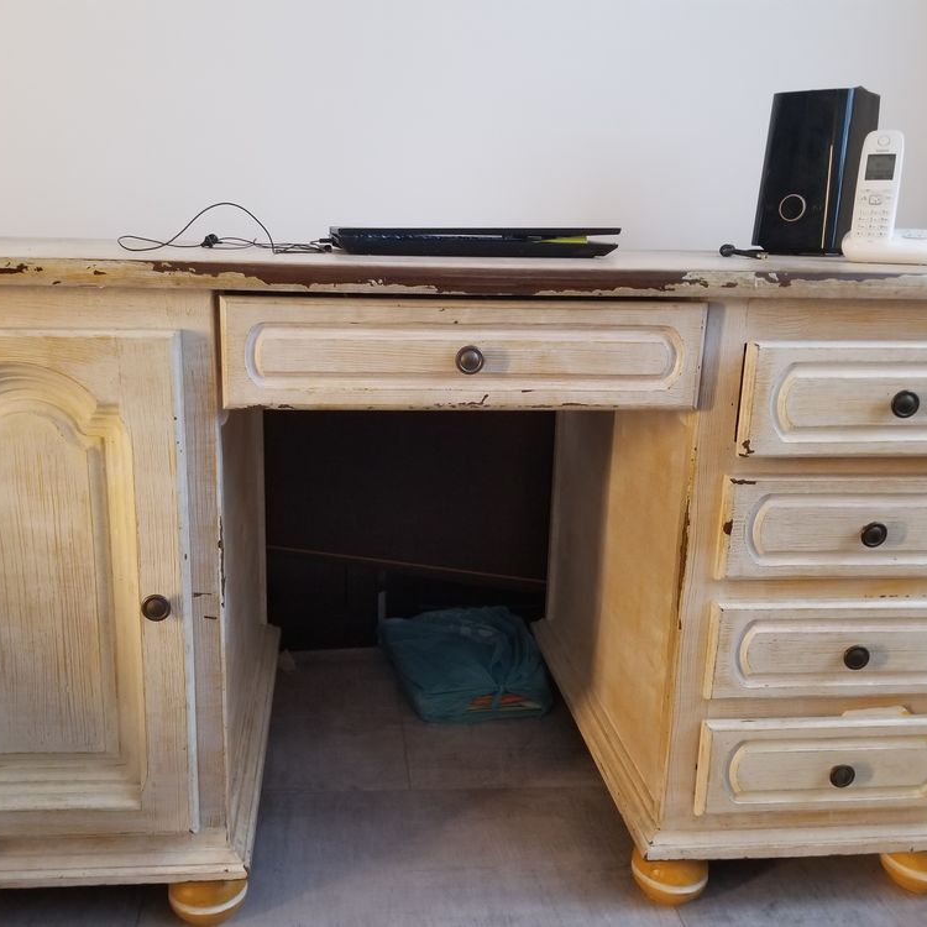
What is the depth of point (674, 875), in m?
1.08
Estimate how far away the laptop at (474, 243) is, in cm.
114.1
